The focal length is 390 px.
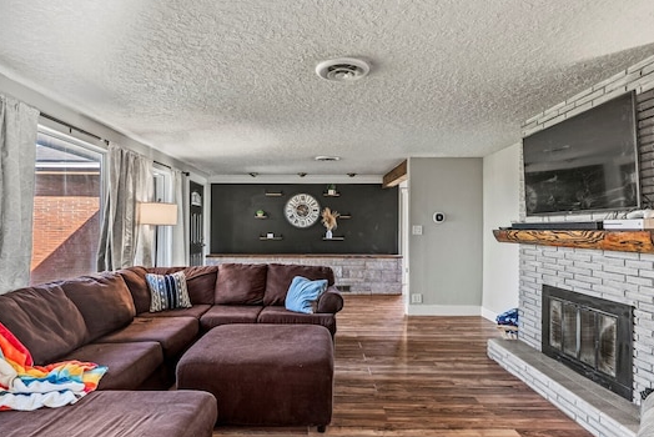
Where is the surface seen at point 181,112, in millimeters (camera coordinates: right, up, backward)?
(-1299, 935, -3495)

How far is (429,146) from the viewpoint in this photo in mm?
4964

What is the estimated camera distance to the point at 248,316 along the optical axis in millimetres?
3544

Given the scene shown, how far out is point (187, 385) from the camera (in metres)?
2.28

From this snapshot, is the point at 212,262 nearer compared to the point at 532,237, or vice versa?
the point at 532,237

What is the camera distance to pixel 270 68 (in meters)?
2.55

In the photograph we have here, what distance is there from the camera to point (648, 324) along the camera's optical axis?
2.36m

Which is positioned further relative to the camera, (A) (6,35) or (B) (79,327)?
(B) (79,327)

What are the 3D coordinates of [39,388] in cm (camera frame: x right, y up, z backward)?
(-133, -78, -172)

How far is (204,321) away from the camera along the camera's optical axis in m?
3.48

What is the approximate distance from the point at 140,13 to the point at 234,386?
204 cm

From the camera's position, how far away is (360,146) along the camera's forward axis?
16.4 feet

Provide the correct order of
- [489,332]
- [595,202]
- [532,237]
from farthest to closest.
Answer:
[489,332] → [532,237] → [595,202]

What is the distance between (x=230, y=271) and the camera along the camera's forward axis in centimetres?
422

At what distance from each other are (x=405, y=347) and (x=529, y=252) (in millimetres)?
1516

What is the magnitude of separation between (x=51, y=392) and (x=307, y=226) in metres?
6.19

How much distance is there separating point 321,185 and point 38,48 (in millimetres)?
5796

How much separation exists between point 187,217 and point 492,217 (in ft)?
14.8

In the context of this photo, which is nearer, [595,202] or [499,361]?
[595,202]

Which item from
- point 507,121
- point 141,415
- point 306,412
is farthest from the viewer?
point 507,121

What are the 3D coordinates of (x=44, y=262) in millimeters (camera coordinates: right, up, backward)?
(-2392, -376, -3211)

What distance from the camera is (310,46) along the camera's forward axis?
7.43 ft

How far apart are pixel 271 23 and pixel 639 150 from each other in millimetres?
2250
